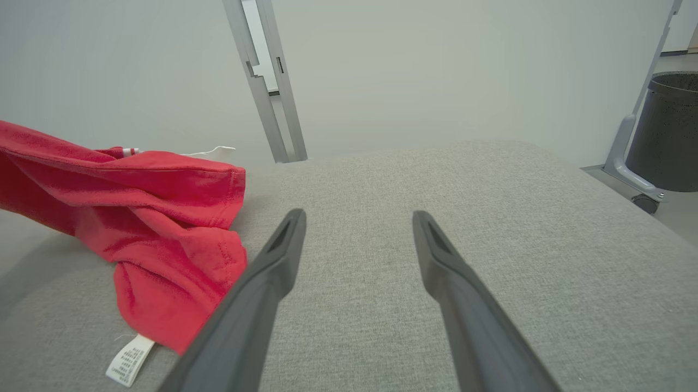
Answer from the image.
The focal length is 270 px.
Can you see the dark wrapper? No.
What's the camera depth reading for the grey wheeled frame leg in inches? 31.9
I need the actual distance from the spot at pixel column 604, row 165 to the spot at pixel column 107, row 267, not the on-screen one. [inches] 49.2
